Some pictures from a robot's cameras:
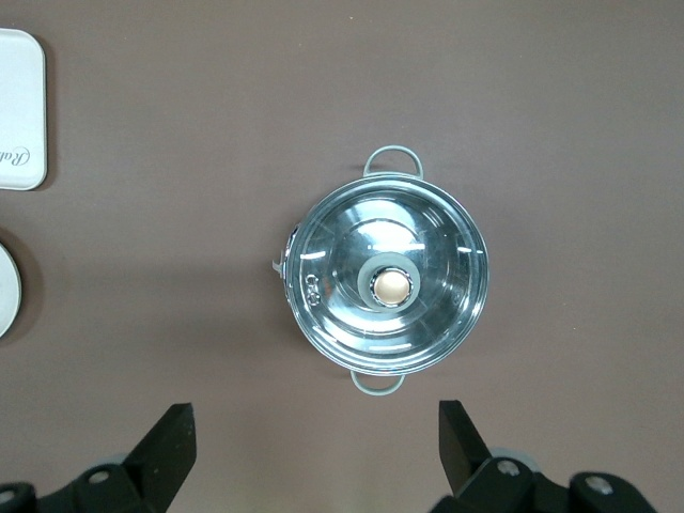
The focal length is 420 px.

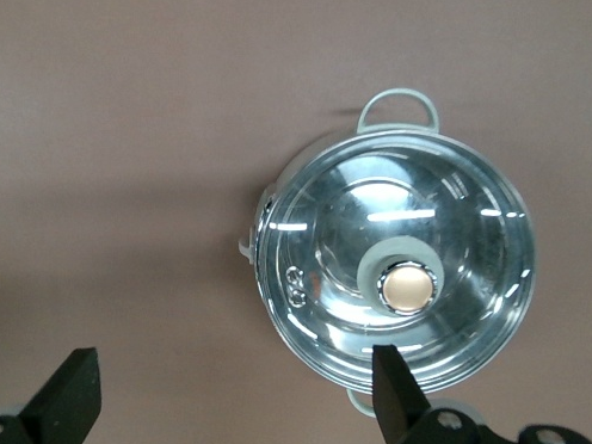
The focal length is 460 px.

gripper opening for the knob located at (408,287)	39 millimetres
